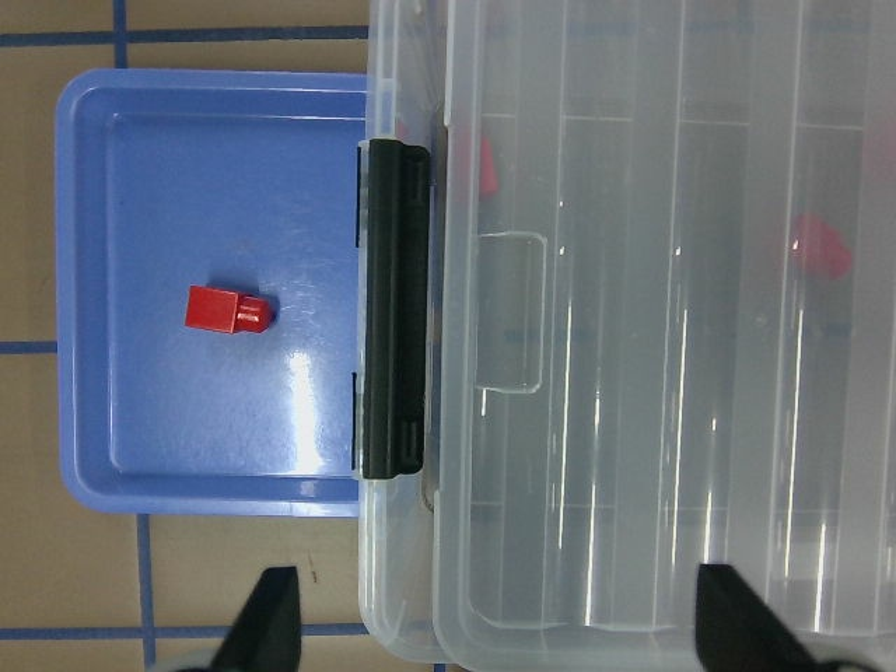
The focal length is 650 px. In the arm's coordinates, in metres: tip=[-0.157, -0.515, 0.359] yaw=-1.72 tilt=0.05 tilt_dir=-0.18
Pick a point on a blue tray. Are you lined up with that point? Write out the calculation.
Blue tray: pixel (200, 178)
Going straight down, the gripper lands at: (467, 384)
Error right in the image ≈ -0.207 m
Error up in the image ≈ 0.164 m
Image right, in the arm's axes = (cos(yaw), sin(yaw)) = (cos(-1.72), sin(-1.72)) = (-0.149, -0.989)
Image up, in the arm's axes = (-sin(yaw), cos(yaw)) = (0.989, -0.149)
Move = error right × image right + error up × image up = -0.207 × (-0.149, -0.989) + 0.164 × (0.989, -0.149) = (0.193, 0.180) m
New position = tip + move = (-0.157, -0.515) + (0.193, 0.180) = (0.036, -0.335) m
Length of the move = √(0.193² + 0.180²) = 0.264 m
Lined up (within 0.02 m)? 0.264 ≥ 0.02, so no
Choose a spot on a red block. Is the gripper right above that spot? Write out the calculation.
Red block: pixel (226, 311)
Going straight down, the gripper lands at: (467, 384)
Error right in the image ≈ -0.179 m
Error up in the image ≈ 0.061 m
Image right, in the arm's axes = (cos(yaw), sin(yaw)) = (cos(-1.72), sin(-1.72)) = (-0.149, -0.989)
Image up, in the arm's axes = (-sin(yaw), cos(yaw)) = (0.989, -0.149)
Move = error right × image right + error up × image up = -0.179 × (-0.149, -0.989) + 0.061 × (0.989, -0.149) = (0.087, 0.168) m
New position = tip + move = (-0.157, -0.515) + (0.087, 0.168) = (-0.070, -0.347) m
Length of the move = √(0.087² + 0.168²) = 0.189 m
Lined up (within 0.02 m)? 0.189 ≥ 0.02, so no
